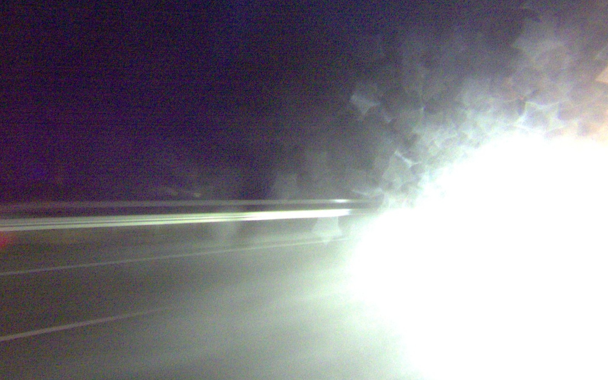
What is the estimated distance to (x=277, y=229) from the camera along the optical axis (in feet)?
52.5

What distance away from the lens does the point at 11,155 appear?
20761 millimetres

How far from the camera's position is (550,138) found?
18.8 meters

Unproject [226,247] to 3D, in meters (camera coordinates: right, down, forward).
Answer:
(-2.05, 1.46, 11.00)

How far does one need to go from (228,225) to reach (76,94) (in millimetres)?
18581

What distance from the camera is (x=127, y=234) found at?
13.0 m

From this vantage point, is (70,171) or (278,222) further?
(70,171)

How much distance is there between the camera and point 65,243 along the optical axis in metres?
11.0

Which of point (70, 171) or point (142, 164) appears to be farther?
point (142, 164)

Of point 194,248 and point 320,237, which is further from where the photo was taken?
point 320,237

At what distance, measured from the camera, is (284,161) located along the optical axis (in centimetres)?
3485

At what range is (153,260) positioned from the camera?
8.75 meters

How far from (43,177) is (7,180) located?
197 cm

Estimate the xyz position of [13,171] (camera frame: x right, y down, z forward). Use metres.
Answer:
(-15.17, -0.91, 21.21)

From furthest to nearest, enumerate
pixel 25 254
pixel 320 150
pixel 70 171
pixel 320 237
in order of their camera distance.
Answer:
pixel 320 150, pixel 70 171, pixel 320 237, pixel 25 254

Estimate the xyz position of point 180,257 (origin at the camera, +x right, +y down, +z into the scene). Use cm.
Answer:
(-276, 145, 928)

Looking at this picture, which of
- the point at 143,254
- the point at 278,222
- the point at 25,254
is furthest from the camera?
the point at 278,222

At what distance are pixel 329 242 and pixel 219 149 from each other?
60.5 ft

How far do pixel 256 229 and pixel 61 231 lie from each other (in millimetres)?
6447

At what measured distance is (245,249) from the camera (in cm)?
1059

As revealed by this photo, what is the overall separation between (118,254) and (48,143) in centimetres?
2288

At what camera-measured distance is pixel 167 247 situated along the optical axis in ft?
34.7

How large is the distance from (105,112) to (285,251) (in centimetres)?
2052
